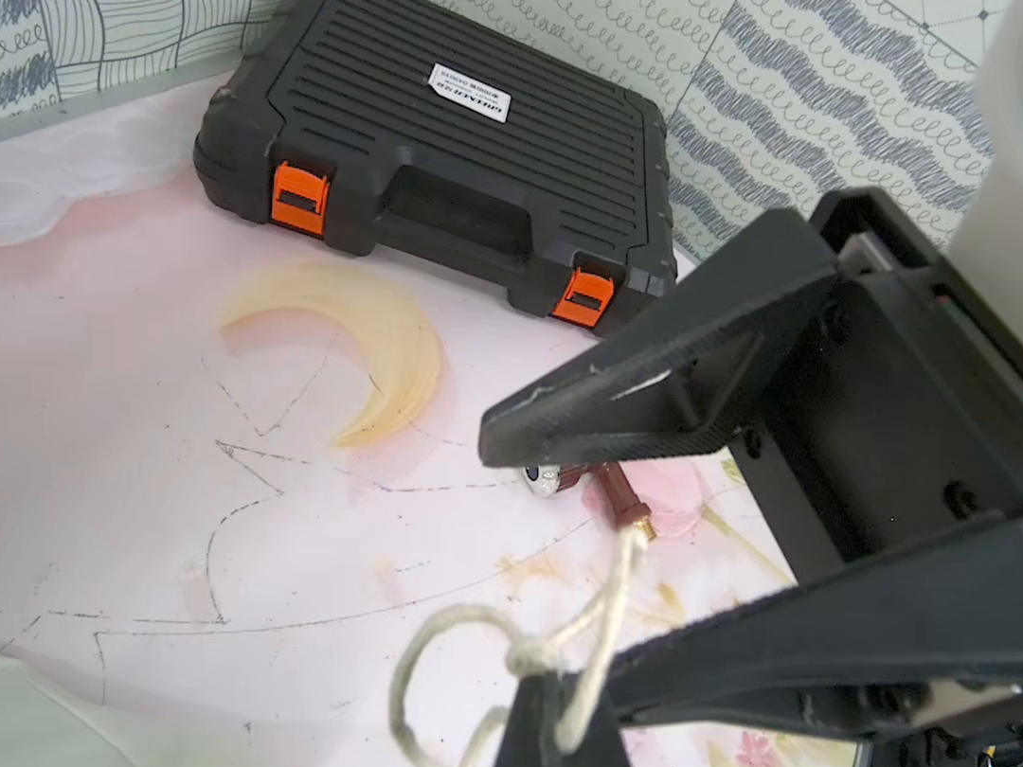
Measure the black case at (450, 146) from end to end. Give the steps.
Physical size ≈ 35.4 cm
Opposite edges: (237, 70), (670, 226)
Size in pixels = √((670 − 237)² + (226 − 70)²) = 460 px
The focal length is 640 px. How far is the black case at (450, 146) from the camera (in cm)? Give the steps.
Distance from the camera = focal length × physical size ÷ size in pixels = 640 × 35.4 ÷ 460 = 49.3 cm
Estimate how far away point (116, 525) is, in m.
0.347
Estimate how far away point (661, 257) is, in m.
0.529
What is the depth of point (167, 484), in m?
0.368
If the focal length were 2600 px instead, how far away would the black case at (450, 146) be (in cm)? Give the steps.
Distance from the camera = focal length × physical size ÷ size in pixels = 2600 × 35.4 ÷ 460 = 200.1 cm
